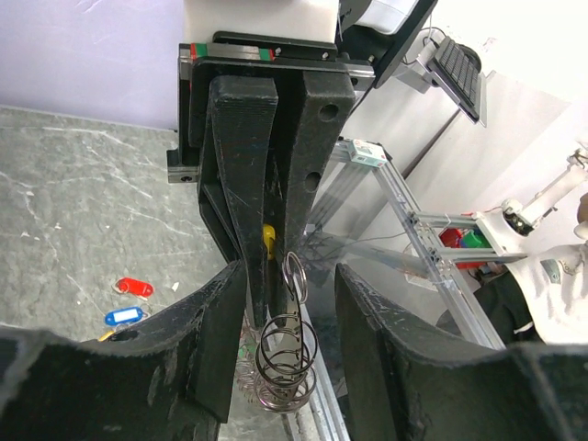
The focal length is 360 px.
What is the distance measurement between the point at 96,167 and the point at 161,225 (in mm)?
160

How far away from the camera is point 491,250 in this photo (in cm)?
103.3

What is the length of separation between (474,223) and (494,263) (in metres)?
0.130

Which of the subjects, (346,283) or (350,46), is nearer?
(346,283)

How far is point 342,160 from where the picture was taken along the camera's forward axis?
1.062 meters

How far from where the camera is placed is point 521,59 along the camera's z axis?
126.0 cm

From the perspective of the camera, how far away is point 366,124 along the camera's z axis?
124.6 centimetres

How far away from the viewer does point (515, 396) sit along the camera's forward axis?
0.037 metres

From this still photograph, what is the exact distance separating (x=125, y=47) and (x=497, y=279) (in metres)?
1.036

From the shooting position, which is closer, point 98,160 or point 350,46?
point 350,46

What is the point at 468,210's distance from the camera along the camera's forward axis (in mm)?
2052

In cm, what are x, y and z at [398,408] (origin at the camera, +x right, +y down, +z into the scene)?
(2.1, 3.7, 7.1)

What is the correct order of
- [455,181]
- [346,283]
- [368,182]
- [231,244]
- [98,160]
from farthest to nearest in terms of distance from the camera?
1. [455,181]
2. [368,182]
3. [98,160]
4. [231,244]
5. [346,283]

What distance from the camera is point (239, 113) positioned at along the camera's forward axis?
0.413 feet

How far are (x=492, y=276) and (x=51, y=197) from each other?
106.2 cm

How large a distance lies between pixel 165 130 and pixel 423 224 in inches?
27.23

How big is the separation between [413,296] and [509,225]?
387 millimetres

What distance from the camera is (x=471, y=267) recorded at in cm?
101.0

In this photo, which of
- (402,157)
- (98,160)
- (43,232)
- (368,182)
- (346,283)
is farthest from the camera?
(402,157)

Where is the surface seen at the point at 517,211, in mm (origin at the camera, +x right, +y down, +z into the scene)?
(650, -32, 1032)

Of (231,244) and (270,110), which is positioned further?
(231,244)

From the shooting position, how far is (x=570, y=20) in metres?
1.192

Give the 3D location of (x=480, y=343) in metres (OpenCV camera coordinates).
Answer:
(0.419, 0.268, 0.795)
